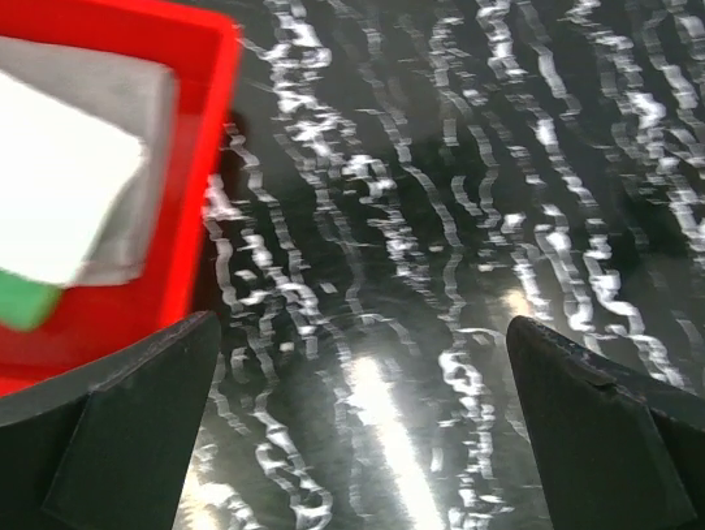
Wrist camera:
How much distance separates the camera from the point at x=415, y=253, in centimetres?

Approx. 44.9 centimetres.

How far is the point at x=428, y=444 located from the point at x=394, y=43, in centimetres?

Approx. 37.1 centimetres.

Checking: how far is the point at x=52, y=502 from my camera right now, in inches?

Approx. 3.0 inches.

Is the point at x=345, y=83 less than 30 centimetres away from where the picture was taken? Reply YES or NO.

NO.

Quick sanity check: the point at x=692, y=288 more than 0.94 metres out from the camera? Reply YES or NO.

NO.

